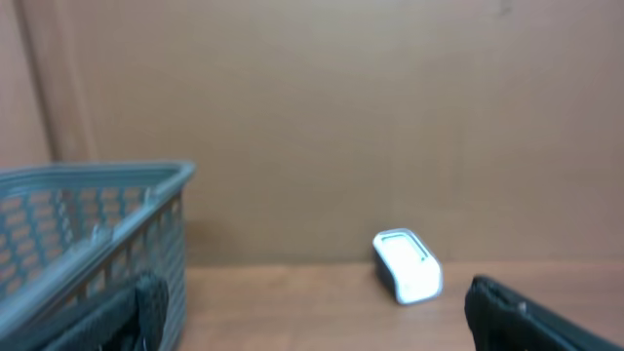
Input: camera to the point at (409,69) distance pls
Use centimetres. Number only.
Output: 61.4
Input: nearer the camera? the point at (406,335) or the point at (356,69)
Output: point at (406,335)
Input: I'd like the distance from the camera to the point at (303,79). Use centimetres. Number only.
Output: 62.4
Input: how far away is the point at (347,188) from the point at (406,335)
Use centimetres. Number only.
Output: 29.9
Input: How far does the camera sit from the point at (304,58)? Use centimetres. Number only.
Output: 61.3
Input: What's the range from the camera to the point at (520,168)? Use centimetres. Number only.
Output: 66.5
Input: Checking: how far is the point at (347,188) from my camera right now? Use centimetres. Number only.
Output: 68.3
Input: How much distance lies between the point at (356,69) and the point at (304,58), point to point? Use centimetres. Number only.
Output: 10.2
